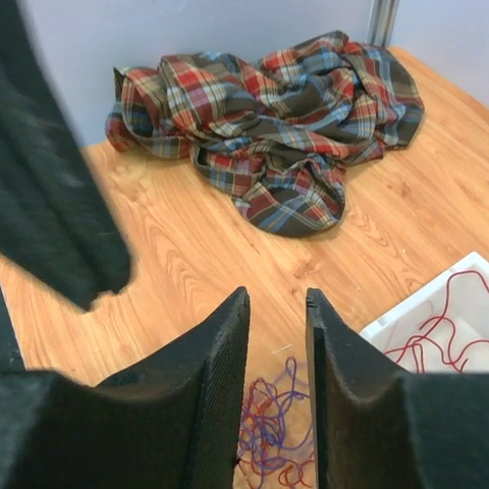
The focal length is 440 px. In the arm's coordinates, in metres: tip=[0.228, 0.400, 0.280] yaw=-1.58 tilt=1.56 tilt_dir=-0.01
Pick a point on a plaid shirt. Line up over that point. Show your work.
Plaid shirt: at (272, 122)
Spot straight below the gripper: (270, 476)
Offset right in the picture ≈ -0.012 m
Offset up in the picture ≈ 0.365 m
Picture right, in the arm's axes = (cos(yaw), sin(yaw)) = (cos(-1.58), sin(-1.58)) = (-0.009, -1.000)
Picture up, in the arm's axes = (-sin(yaw), cos(yaw)) = (1.000, -0.009)
Move = offset right · picture right + offset up · picture up = -0.012 · (-0.009, -1.000) + 0.365 · (1.000, -0.009) = (0.365, 0.009) m
Goal = tip + move = (0.228, 0.400) + (0.365, 0.009) = (0.593, 0.409) m
Length of the move = √(0.365² + 0.009²) = 0.365 m
Lined up already (within 0.02 m)? 0.365 ≥ 0.02, so no
